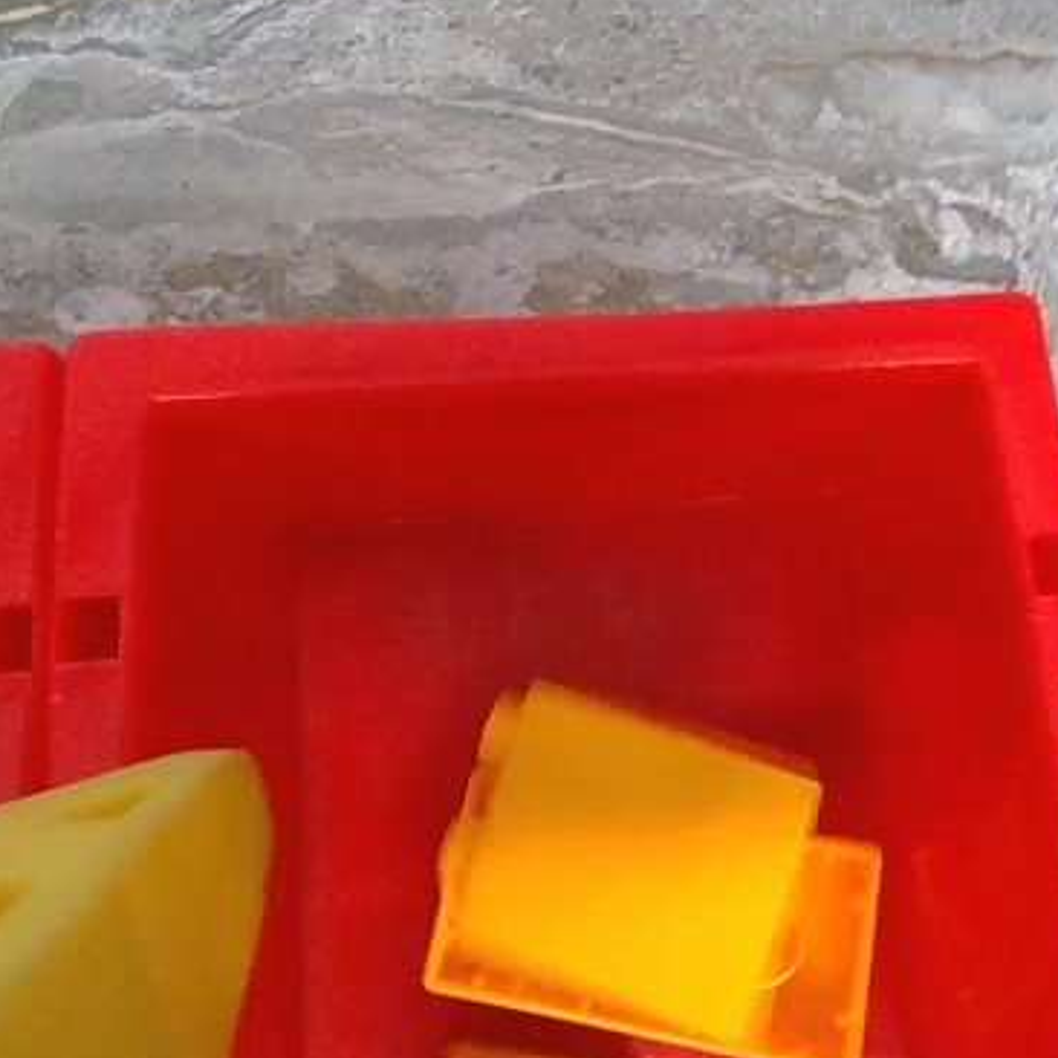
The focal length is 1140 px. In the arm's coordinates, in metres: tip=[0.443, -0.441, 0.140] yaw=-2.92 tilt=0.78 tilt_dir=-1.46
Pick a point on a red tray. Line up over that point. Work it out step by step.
Red tray: pixel (790, 530)
Spot straight below the gripper: (606, 793)
Gap right in the image ≈ 0.035 m
Gap up in the image ≈ 0.045 m
Image right, in the arm's axes = (cos(yaw), sin(yaw)) = (cos(-2.92), sin(-2.92)) = (-0.976, -0.220)
Image up, in the arm's axes = (-sin(yaw), cos(yaw)) = (0.220, -0.976)
Move = gap right * image right + gap up * image up = 0.035 * (-0.976, -0.220) + 0.045 * (0.220, -0.976) = (-0.024, -0.052) m
Goal = tip + move = (0.443, -0.441) + (-0.024, -0.052) = (0.419, -0.493) m
Length of the move = sqrt((-0.024)^2 + (-0.052)^2) = 0.057 m
Lined up before the move (within 0.02 m)? 0.057 >= 0.02, so no
